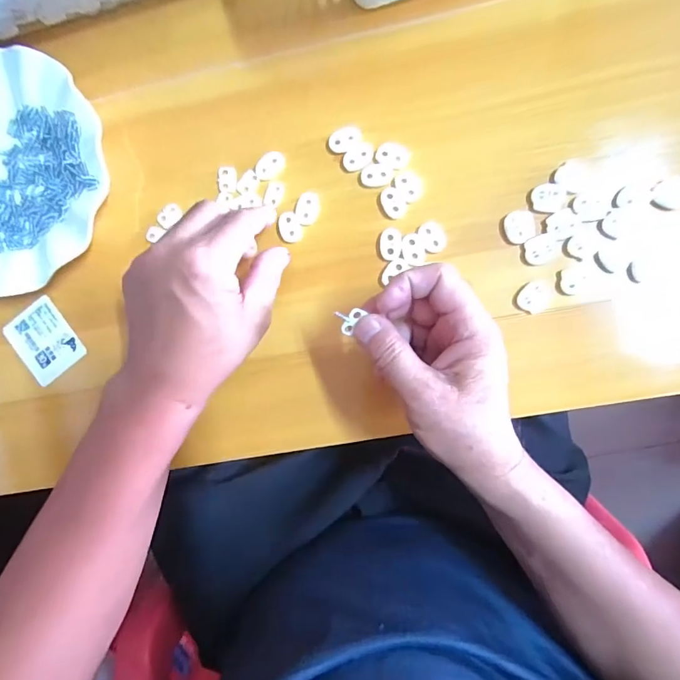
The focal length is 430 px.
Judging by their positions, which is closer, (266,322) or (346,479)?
(266,322)

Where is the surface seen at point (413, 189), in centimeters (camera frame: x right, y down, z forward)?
(5.4, -11.0, 31.6)

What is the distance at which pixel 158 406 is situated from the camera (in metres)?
0.251

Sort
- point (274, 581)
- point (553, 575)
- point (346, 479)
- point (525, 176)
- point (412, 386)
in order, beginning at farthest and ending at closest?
point (346, 479), point (274, 581), point (525, 176), point (553, 575), point (412, 386)

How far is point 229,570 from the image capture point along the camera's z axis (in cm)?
36.4

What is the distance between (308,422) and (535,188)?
239 mm

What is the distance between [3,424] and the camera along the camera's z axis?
0.355m

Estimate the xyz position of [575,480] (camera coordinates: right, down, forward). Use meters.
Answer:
(0.219, 0.131, 0.403)

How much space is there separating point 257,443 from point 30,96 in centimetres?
32.0

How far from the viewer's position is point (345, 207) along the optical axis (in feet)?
1.068

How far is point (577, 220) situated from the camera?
0.306 meters

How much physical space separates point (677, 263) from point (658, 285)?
0.019 m

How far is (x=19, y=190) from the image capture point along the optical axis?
0.342 metres

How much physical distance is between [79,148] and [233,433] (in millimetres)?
246

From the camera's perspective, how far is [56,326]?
352 mm

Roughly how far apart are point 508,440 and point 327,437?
0.447 feet

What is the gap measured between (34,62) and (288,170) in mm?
206

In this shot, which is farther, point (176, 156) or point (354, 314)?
point (176, 156)

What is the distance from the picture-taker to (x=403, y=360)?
0.245m

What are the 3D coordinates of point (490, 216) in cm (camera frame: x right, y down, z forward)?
(11.1, -9.0, 31.7)

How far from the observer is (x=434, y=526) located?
1.219 ft

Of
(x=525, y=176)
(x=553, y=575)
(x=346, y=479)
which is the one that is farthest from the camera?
(x=346, y=479)
